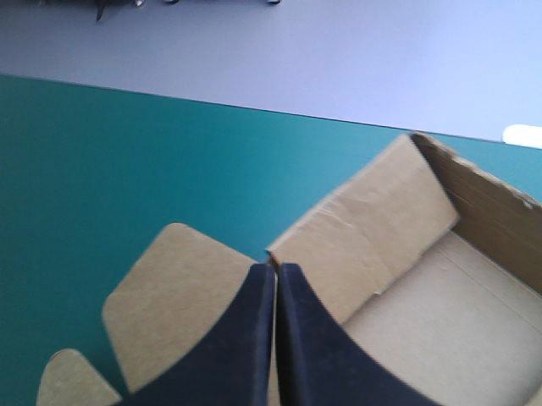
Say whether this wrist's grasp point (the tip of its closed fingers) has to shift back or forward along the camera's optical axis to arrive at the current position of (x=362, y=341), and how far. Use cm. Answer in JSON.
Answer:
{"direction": "forward", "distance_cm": 27.7}

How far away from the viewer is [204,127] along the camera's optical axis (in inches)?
23.43

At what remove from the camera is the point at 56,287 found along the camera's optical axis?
19.29 inches

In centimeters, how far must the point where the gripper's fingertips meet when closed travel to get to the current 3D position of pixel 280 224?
36.9

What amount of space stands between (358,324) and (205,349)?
1.187 feet

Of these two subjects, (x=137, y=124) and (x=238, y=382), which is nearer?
(x=238, y=382)

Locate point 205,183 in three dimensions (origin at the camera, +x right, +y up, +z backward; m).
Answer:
(-0.084, 0.000, -0.541)

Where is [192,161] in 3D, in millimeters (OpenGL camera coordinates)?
(-104, 29, -564)

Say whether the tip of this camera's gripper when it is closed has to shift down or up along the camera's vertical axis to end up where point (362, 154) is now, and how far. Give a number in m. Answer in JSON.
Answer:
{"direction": "up", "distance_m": 0.069}

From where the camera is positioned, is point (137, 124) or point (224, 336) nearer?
point (224, 336)

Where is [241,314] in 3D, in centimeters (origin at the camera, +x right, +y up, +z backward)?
(-0.6, -2.8, -8.9)

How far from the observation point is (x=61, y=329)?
1.513 feet

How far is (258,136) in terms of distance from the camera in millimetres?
569

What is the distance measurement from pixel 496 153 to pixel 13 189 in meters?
0.63

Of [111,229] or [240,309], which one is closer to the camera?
[240,309]

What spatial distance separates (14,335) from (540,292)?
54.3 centimetres

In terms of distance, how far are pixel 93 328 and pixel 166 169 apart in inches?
8.36

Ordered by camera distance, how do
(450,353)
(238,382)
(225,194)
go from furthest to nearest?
(225,194)
(450,353)
(238,382)

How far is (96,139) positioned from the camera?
0.61 metres

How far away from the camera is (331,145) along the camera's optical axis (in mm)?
542

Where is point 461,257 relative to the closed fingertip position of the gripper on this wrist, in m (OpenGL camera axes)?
(0.194, -0.044, -0.307)

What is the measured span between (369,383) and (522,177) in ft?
1.63

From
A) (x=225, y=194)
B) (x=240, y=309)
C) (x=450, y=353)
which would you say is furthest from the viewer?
(x=225, y=194)

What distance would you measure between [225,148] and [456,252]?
12.16 inches

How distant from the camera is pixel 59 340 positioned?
454mm

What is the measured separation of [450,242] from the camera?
440 millimetres

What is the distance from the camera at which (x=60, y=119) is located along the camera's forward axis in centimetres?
64.8
